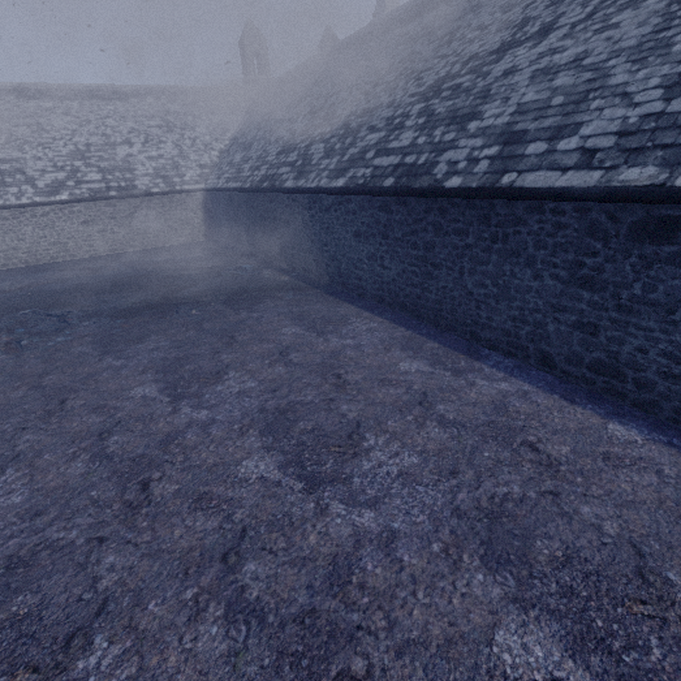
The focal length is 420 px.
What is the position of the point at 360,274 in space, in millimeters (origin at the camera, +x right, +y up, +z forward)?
(545, 1801, 11176)

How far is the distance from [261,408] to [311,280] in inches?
306

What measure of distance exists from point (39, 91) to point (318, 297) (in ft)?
79.2

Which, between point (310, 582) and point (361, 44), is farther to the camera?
point (361, 44)

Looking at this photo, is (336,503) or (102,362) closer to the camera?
(336,503)

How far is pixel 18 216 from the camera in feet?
67.0

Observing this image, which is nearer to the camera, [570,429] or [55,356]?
[570,429]

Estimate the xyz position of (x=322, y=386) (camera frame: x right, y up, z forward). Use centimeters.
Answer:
(-29, -75, 701)

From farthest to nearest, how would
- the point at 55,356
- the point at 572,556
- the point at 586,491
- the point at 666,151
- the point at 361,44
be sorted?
1. the point at 361,44
2. the point at 55,356
3. the point at 666,151
4. the point at 586,491
5. the point at 572,556

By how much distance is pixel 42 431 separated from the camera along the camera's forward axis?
21.4 ft

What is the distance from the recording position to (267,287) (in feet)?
44.0

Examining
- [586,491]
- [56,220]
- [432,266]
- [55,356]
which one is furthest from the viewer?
[56,220]

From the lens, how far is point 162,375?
796 centimetres

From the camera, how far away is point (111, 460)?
568cm

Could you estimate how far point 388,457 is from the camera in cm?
516

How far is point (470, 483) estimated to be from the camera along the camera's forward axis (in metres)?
4.61

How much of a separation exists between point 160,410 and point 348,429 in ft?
10.2

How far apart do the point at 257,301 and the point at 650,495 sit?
995cm

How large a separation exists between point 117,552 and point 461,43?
1276 centimetres

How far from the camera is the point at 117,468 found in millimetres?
5509

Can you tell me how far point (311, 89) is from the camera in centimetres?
1887

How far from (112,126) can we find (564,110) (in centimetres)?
2584

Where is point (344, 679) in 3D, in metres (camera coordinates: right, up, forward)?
(0.03, -2.39, 3.02)
